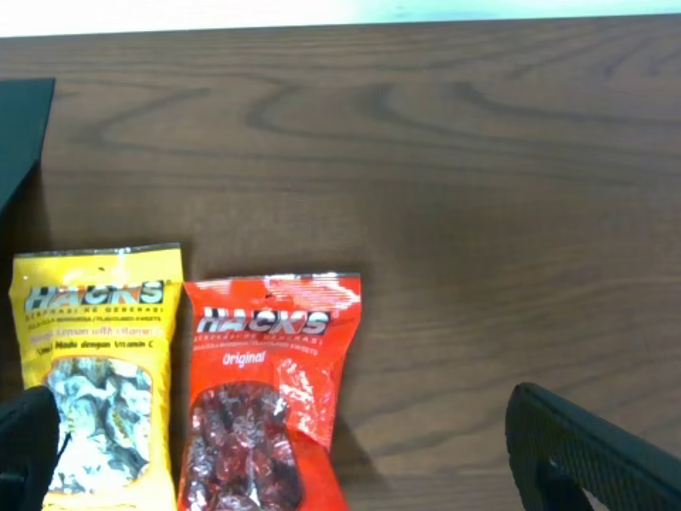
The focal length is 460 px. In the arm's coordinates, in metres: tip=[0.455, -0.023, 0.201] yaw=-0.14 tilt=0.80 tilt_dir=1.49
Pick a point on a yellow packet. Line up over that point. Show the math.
Yellow packet: pixel (95, 297)
Where the gripper would land: (293, 430)
Error right in the image ≈ -0.128 m
Error up in the image ≈ 0.079 m
Image right, in the arm's axes = (cos(yaw), sin(yaw)) = (cos(-0.14), sin(-0.14)) = (0.990, -0.140)
Image up, in the arm's axes = (-sin(yaw), cos(yaw)) = (0.140, 0.990)
Move = error right · image right + error up · image up = -0.128 · (0.990, -0.140) + 0.079 · (0.140, 0.990) = (-0.116, 0.096) m
Goal = tip + move = (0.455, -0.023) + (-0.116, 0.096) = (0.339, 0.073) m
Distance to move = √((-0.116)² + 0.096²) = 0.151 m
Lined up before moving (within 0.02 m)? 0.151 ≥ 0.02, so no
